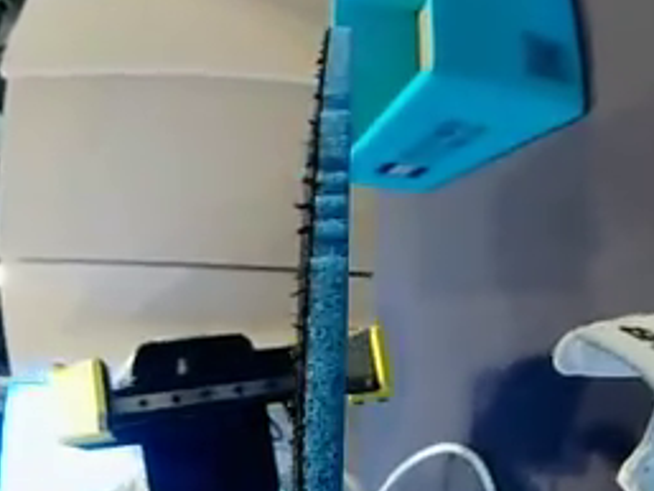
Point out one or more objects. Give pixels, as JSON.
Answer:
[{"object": "insole", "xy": [327, 291]}]

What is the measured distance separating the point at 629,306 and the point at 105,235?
1781 mm

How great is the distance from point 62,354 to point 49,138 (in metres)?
0.816

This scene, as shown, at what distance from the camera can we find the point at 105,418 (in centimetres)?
22.1

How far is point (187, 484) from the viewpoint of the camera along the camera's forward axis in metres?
0.235

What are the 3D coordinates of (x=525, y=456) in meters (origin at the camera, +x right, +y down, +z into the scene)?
(0.182, 0.186, 0.435)

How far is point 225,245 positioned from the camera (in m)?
1.882

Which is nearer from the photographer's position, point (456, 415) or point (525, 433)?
point (525, 433)

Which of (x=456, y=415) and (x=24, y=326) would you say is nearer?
(x=456, y=415)

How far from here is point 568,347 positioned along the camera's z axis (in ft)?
0.514

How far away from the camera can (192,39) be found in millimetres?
1781

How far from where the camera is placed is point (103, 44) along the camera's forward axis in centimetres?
171.1

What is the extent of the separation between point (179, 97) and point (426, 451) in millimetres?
1510

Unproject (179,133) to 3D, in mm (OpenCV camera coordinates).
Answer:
(-504, -398, 1787)

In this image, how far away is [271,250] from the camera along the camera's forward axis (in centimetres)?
191.5

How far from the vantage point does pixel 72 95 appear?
1.696 meters

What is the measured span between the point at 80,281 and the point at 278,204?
77.8 cm

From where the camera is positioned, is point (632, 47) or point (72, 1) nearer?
point (632, 47)
